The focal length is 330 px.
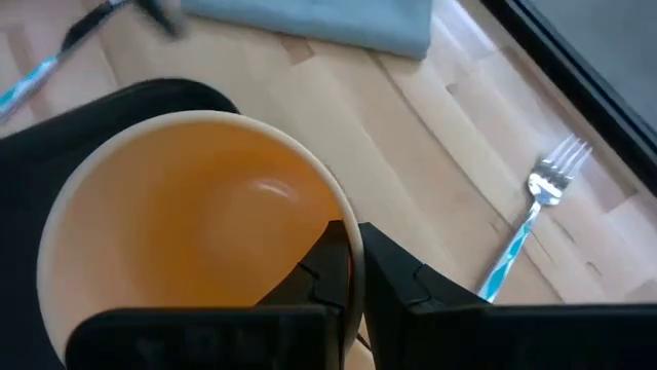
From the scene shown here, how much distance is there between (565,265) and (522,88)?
16.1 cm

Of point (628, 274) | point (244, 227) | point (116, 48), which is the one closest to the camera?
point (244, 227)

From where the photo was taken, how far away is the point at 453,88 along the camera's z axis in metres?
0.307

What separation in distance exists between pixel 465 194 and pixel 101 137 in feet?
0.995

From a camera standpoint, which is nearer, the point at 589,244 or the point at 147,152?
the point at 147,152

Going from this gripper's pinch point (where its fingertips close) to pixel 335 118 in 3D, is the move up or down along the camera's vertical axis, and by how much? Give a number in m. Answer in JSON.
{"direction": "up", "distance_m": 0.075}

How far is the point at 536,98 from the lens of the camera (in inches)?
12.11

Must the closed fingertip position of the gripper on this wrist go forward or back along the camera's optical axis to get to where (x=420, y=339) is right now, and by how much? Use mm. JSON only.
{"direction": "back", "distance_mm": 54}

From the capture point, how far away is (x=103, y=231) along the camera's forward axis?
0.359 feet

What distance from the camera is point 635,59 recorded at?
320 millimetres

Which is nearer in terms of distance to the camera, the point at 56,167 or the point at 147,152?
the point at 147,152

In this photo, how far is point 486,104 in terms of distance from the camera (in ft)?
0.996

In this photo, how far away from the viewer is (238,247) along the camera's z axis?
13.9cm

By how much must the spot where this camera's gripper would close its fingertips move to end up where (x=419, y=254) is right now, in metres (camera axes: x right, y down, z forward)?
(0.061, 0.036, 0.148)

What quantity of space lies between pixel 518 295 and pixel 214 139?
250mm

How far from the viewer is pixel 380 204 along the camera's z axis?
26.9 centimetres

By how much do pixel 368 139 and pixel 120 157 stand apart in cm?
21.2

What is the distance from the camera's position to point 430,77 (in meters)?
0.310

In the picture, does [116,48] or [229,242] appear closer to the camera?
[229,242]

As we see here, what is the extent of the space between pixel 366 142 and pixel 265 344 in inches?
10.24

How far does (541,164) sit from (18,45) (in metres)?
0.475

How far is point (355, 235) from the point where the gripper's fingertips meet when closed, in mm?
19

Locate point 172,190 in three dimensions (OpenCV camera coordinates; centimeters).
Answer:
(-5.7, 0.3, 12.3)

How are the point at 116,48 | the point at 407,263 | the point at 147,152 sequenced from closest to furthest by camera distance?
the point at 407,263 → the point at 147,152 → the point at 116,48

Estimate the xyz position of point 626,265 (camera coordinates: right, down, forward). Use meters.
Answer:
(0.237, 0.065, 0.261)

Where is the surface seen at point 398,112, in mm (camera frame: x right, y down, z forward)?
(64, -63, 296)

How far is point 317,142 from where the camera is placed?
0.931 ft
